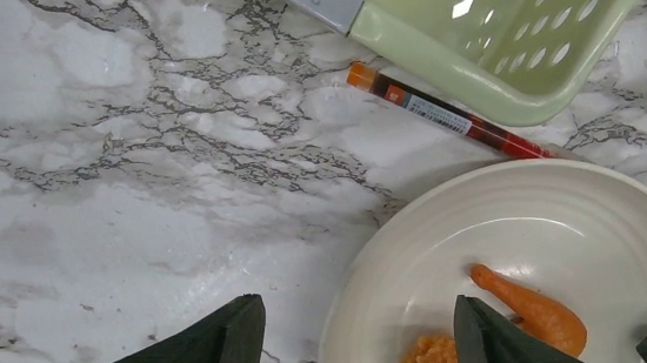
**If the image were cropped to keep only x >= width / 2, would the part of the tray at pixel (505, 32) be cut out?**
no

**For someone behind the camera facing the same way, is the plate at pixel (587, 237) on their right-hand side?**
yes

